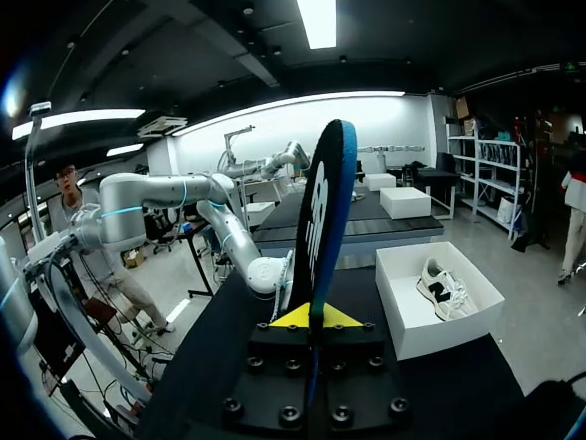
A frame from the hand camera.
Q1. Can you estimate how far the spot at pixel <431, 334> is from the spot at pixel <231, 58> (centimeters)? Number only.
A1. 453.7

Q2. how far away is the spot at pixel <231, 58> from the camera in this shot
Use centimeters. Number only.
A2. 300.7

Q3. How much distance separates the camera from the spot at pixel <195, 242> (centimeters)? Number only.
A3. 378.3

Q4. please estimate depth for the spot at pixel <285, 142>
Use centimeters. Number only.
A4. 447.7

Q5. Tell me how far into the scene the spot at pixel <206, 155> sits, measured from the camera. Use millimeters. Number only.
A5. 4931

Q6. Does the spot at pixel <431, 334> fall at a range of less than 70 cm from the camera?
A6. Yes.

